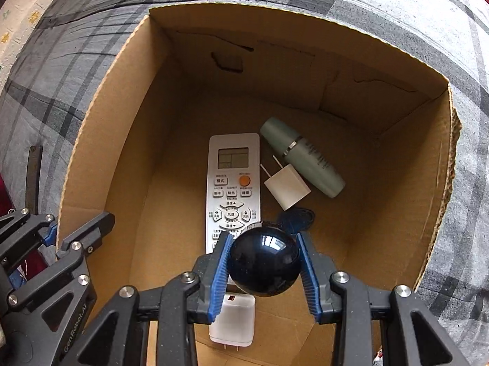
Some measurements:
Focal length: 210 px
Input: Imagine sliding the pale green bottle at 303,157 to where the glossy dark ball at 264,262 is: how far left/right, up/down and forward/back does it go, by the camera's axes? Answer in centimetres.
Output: Left: 3.2 centimeters, down: 5.7 centimeters and back: 8.1 centimeters.
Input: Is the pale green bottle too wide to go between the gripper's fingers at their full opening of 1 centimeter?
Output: Yes.
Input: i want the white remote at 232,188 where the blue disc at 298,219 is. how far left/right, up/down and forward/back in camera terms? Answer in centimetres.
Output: Right: 5.8 centimeters, down: 2.8 centimeters and forward: 0.8 centimeters.
